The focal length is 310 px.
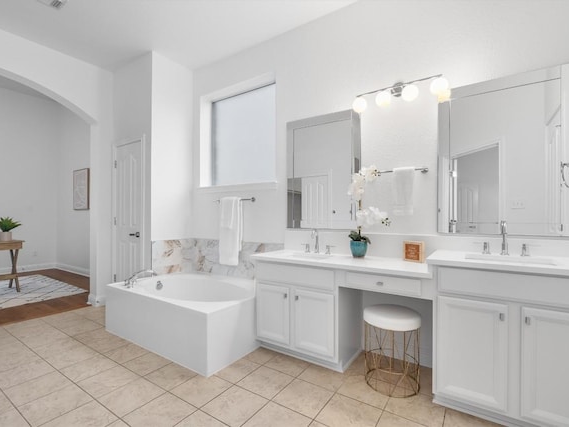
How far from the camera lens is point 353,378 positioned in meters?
2.08

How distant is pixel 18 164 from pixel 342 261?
20.5ft

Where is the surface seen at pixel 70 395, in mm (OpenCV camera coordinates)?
(-1307, 1112, 1875)

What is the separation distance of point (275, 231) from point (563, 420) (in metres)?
2.26

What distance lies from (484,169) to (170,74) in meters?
3.31

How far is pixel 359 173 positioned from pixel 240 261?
1.60 meters

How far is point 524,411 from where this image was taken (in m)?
1.49

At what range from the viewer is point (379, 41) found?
2442mm

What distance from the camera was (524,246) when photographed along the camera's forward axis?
1.88m

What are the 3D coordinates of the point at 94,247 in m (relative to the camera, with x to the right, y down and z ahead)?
(-2.33, 0.42, 3.77)

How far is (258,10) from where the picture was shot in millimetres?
2663

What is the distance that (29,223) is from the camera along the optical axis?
5661 mm

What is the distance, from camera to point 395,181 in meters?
2.28

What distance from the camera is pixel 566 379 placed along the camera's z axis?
140cm

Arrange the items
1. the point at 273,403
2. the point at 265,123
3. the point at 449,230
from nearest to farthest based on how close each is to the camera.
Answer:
the point at 273,403 → the point at 449,230 → the point at 265,123

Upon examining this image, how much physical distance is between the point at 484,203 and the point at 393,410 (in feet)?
4.62

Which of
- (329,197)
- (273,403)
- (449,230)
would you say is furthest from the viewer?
(329,197)

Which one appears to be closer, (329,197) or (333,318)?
(333,318)

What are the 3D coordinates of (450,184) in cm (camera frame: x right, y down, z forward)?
(116, -20, 214)

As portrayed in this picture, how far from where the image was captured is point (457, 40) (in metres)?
2.14

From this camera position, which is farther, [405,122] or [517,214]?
[405,122]

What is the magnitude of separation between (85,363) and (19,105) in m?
5.46
